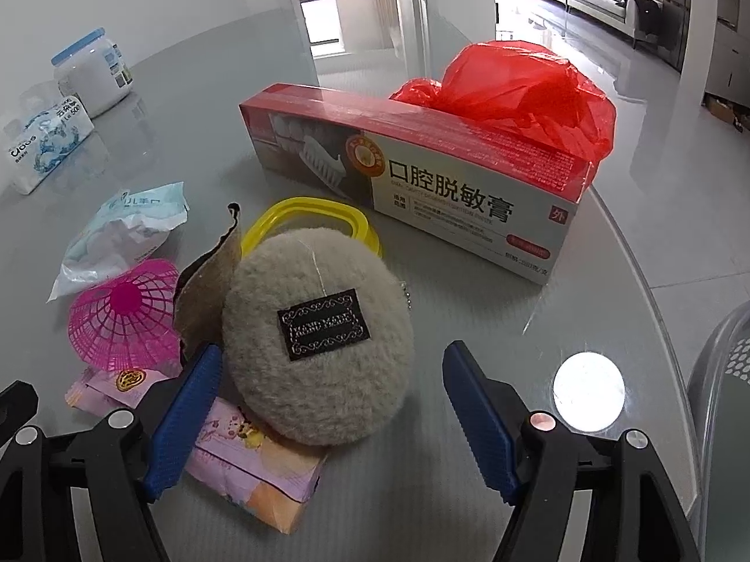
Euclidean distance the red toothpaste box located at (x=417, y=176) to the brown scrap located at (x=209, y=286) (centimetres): 10.7
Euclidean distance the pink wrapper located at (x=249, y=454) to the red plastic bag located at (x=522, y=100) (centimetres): 18.9
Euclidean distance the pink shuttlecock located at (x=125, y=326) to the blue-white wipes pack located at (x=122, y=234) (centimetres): 5.9
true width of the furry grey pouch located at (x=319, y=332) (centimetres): 6.3
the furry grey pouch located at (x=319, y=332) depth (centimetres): 10.5
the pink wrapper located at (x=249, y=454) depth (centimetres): 10.6
